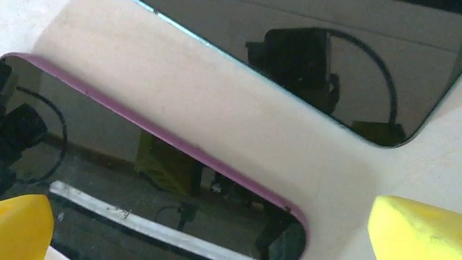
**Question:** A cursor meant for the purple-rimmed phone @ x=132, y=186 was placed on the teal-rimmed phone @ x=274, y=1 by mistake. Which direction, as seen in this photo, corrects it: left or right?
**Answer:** left

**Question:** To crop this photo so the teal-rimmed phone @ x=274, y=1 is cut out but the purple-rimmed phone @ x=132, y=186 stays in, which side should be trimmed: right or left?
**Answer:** right

